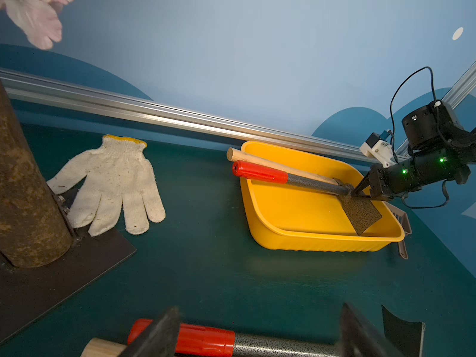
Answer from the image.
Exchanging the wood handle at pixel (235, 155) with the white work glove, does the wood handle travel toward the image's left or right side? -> left
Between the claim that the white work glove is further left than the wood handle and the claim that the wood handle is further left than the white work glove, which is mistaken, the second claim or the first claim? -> the second claim
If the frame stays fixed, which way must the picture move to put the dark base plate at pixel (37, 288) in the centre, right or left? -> right
